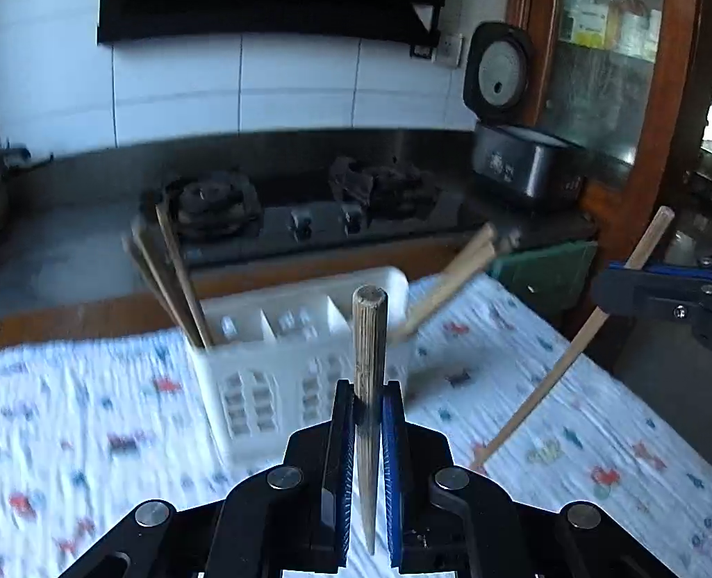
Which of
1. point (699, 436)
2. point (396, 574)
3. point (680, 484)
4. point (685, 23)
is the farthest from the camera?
point (699, 436)

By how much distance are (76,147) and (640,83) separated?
1497 mm

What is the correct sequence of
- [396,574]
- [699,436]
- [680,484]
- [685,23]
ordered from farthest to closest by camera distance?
[699,436] > [685,23] > [680,484] > [396,574]

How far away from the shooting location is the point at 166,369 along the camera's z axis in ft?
1.492

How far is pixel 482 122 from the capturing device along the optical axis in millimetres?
1084

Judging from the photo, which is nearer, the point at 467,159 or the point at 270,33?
the point at 270,33

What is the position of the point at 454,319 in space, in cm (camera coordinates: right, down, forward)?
(13.7, 4.3, 58.5)

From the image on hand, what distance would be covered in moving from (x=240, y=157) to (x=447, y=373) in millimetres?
828

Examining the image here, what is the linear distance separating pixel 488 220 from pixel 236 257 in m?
0.579

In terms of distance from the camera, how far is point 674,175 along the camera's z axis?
893 millimetres

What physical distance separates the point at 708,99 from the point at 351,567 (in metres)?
1.361

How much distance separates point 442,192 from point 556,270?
35.7cm

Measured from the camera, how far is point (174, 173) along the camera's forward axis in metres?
0.997

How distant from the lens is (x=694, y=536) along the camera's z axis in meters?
0.274

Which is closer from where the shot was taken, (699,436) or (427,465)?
(427,465)

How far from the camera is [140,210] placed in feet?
2.829

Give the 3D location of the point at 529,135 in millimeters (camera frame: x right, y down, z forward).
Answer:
(468, -417, 1041)

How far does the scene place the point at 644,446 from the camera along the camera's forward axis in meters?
0.386

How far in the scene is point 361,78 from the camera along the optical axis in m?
1.107

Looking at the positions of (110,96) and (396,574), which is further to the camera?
(110,96)

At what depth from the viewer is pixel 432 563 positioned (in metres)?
0.068

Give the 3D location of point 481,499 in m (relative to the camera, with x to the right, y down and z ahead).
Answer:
(0.023, 0.040, 0.071)

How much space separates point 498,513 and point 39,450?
1.490 ft
